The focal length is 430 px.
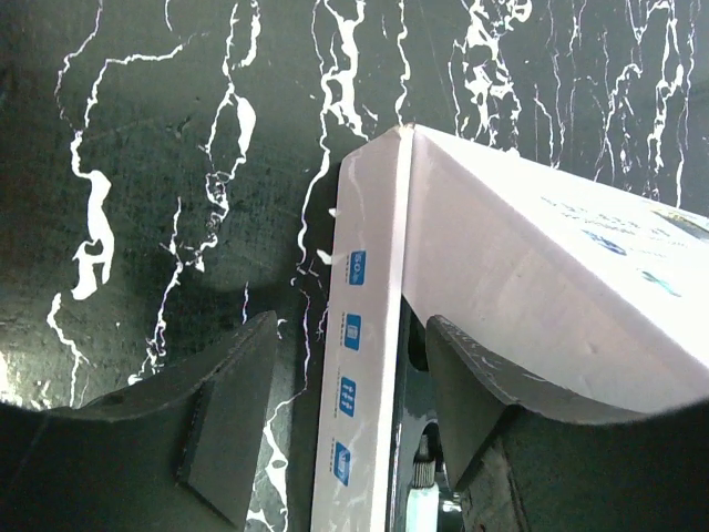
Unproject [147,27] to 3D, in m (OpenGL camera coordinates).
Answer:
(-0.091, 0.106, -0.186)

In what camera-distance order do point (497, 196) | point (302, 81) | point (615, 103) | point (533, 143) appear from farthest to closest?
point (615, 103) > point (533, 143) > point (302, 81) > point (497, 196)

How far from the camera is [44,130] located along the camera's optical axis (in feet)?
0.549

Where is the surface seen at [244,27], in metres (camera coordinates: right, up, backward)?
(-0.054, 0.117, -0.207)

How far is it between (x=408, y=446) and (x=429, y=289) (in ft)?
0.221

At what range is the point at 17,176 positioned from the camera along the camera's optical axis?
0.163 m

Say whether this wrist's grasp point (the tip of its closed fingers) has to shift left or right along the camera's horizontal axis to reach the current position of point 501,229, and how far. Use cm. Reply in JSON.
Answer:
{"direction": "right", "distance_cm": 4.8}

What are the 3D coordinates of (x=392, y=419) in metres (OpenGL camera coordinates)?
(0.015, -0.060, -0.173)

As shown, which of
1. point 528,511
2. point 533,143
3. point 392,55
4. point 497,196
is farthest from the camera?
point 533,143

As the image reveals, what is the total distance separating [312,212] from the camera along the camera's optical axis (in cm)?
22.2

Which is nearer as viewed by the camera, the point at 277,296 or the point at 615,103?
the point at 277,296

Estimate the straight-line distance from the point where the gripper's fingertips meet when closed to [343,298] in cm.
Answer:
6.0

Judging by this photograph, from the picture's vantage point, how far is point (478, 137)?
27.9 centimetres

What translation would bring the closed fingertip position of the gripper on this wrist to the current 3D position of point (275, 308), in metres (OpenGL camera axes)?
(-0.038, 0.000, -0.063)

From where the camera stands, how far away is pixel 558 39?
1.052 ft

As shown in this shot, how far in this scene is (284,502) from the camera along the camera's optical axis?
0.696 feet

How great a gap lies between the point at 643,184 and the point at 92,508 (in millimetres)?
438

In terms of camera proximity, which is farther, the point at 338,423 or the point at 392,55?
the point at 392,55

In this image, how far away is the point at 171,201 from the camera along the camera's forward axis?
19.0cm

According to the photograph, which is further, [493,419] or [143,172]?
[143,172]

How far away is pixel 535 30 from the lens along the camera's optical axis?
0.308 metres

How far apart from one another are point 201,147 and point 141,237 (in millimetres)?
48

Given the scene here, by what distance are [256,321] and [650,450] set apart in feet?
0.359

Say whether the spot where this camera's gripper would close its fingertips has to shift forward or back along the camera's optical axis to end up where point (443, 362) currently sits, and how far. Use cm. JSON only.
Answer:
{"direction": "back", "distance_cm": 2.7}

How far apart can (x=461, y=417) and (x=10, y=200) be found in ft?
0.584

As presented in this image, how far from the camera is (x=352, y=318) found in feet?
0.652
